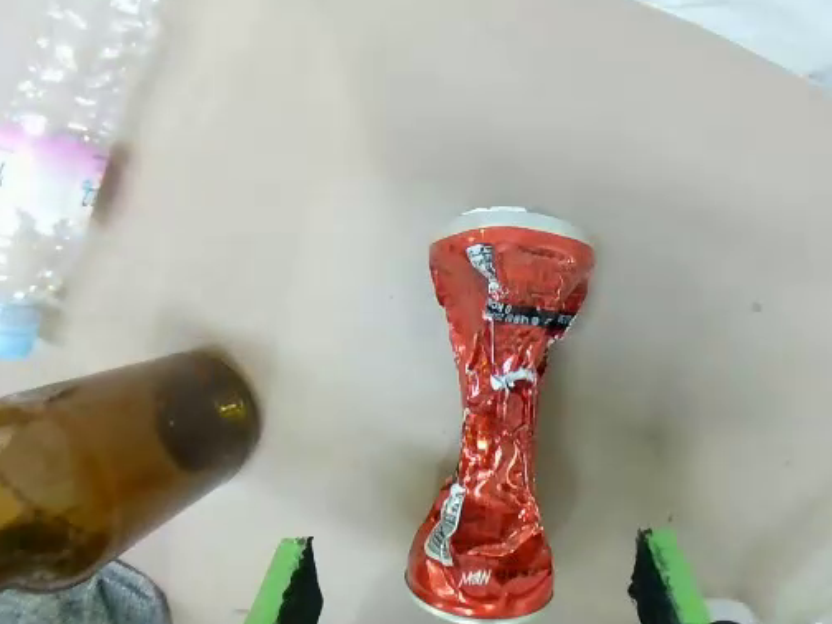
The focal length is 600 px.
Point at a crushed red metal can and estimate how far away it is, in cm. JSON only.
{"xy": [496, 416], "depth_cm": 17.3}
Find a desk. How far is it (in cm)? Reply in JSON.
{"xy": [268, 202], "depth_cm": 21.7}
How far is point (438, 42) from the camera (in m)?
0.201
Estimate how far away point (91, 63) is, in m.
0.214
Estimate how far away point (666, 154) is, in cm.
20.0
